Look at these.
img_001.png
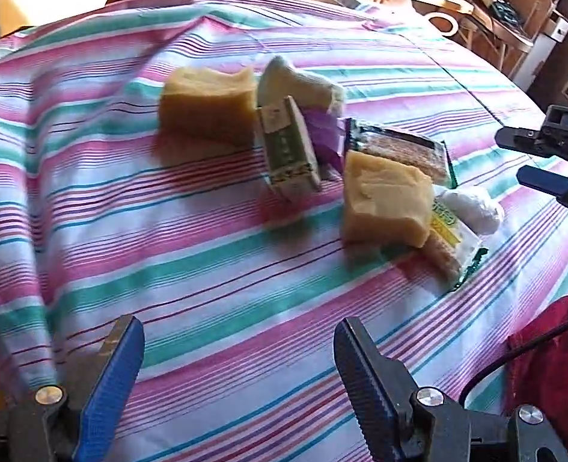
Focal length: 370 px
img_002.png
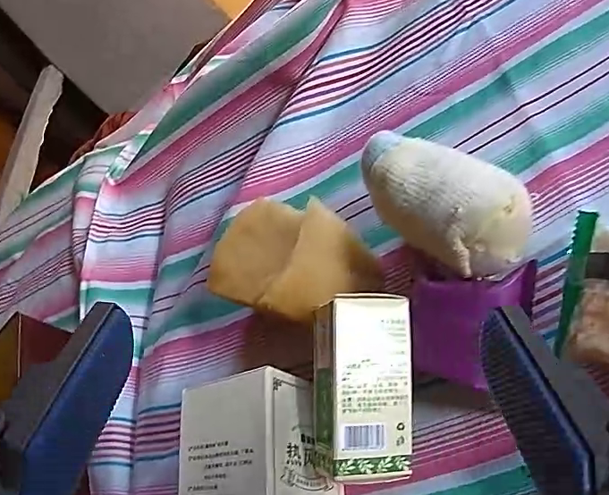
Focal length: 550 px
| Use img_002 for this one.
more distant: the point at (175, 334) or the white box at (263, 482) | The point at (175, 334) |
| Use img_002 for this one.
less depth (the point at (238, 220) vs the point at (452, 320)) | The point at (452, 320) |
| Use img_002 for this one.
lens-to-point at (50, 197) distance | 0.577 meters |
